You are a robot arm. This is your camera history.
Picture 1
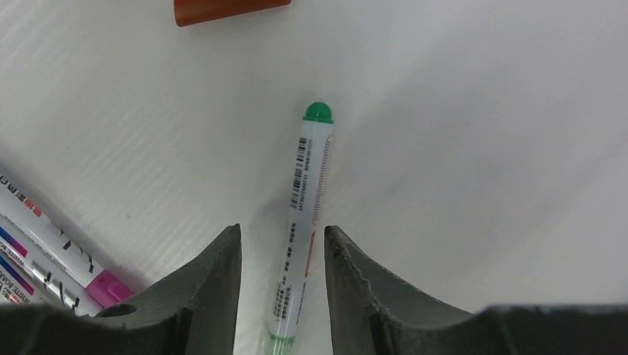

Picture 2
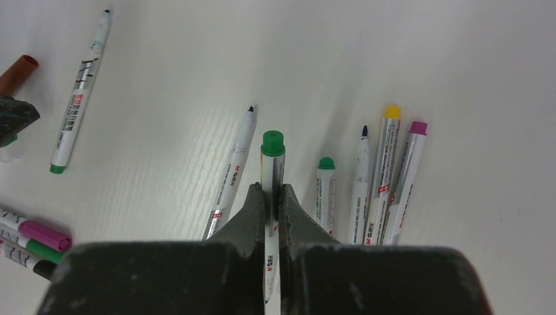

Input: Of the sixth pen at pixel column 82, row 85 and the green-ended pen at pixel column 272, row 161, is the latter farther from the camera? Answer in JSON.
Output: {"answer": false}
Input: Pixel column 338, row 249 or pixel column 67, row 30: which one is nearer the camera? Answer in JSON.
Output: {"answer": "pixel column 338, row 249"}
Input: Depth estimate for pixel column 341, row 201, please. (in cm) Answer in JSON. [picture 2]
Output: {"answer_cm": 19.7}
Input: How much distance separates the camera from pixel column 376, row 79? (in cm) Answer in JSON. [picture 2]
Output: {"answer_cm": 18.5}
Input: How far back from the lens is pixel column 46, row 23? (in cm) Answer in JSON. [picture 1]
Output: {"answer_cm": 14.5}
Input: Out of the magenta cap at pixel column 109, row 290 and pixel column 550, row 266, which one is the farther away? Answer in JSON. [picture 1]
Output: {"answer": "pixel column 550, row 266"}
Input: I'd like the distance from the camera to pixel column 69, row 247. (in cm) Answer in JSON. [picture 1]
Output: {"answer_cm": 15.0}
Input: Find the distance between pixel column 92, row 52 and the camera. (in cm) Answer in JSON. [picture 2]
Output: {"answer_cm": 21.5}
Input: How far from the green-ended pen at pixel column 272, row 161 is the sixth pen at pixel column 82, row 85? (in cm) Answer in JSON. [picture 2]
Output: {"answer_cm": 18.8}
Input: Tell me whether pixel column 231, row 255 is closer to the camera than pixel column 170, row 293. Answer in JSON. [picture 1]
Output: {"answer": false}
